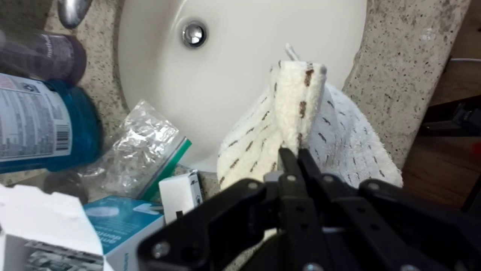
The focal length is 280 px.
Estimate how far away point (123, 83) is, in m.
0.411
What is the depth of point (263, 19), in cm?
39.0
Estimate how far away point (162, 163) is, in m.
0.390
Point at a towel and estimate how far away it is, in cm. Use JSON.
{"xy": [303, 115], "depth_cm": 16.1}
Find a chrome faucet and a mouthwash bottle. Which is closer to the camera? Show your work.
Chrome faucet: pixel (76, 14), depth ≈ 40.7 cm
Mouthwash bottle: pixel (50, 132), depth ≈ 32.3 cm
Depths: 32.3 < 40.7
Answer: mouthwash bottle
